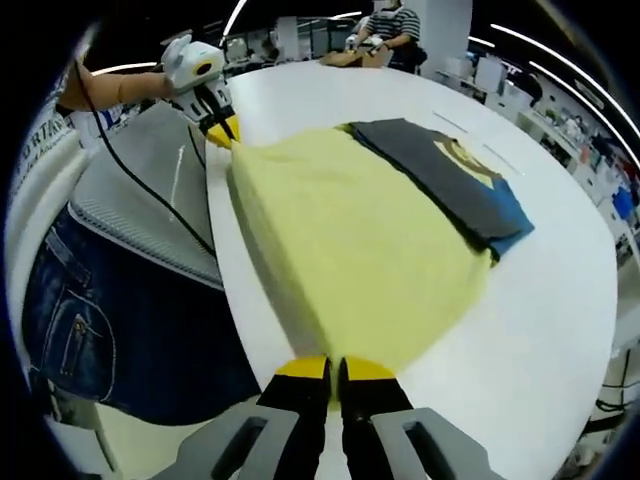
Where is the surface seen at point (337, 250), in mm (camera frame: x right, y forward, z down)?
(6, 192, -7)

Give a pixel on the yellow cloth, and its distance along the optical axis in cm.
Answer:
(370, 235), 20.2 cm

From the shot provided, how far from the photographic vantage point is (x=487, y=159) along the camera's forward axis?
31.2 cm

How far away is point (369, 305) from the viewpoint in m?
0.16

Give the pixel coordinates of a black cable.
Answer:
(154, 195)

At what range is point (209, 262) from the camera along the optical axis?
7.86 inches

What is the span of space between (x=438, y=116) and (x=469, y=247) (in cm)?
44.5

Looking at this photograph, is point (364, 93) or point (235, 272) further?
point (364, 93)

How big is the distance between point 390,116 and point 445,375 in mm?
481

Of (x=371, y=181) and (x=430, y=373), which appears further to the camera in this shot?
(x=371, y=181)

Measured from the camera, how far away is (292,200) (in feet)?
0.75

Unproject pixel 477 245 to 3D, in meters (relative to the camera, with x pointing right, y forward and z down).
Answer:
(0.161, 0.195, -0.014)

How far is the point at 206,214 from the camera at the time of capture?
247 millimetres

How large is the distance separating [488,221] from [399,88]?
679 mm

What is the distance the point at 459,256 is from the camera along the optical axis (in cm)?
18.8

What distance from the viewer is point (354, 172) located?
0.839 feet

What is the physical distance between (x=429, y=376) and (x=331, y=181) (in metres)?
0.23

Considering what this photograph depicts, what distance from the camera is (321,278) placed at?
17.3 centimetres

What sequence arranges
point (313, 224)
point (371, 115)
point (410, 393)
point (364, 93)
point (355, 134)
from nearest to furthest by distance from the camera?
point (410, 393)
point (313, 224)
point (355, 134)
point (371, 115)
point (364, 93)
